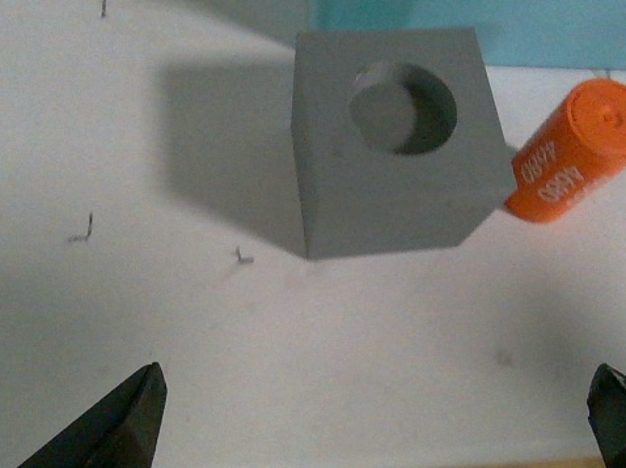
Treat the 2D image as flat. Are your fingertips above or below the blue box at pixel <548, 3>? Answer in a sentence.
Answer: The fingertips appear below the blue box at pixel <548, 3> in the 2D image.
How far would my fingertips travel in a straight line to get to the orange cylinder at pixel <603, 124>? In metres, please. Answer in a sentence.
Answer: Distance from the claw tips to the orange cylinder at pixel <603, 124> is estimated at 0.208m.
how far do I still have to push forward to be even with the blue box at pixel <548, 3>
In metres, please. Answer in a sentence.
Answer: The forward offset of the blue box at pixel <548, 3> from the gripper's fingertips along the approach axis is 0.244m.
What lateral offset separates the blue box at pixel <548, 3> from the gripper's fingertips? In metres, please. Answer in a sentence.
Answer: I need to move sideways to line up with the blue box at pixel <548, 3>, and the move is 0.119m right.
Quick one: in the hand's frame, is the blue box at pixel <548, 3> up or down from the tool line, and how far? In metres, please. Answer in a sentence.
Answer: On the wrist cam picture, the blue box at pixel <548, 3> is away from where the fingers aim, vertically, by 0.049m up.
